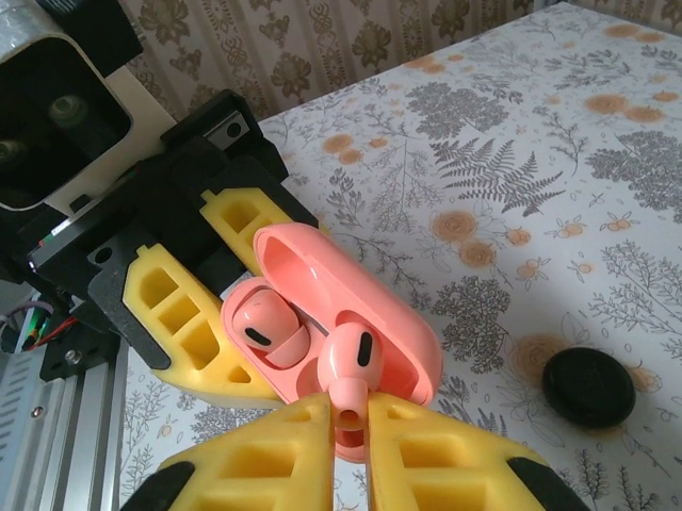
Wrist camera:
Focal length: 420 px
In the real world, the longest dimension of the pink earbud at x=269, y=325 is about 2.2 cm.
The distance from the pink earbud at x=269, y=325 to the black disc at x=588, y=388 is 21.9 cm.
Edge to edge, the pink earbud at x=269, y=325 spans 1.5 cm.
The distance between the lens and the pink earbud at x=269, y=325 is 10.9 cm.
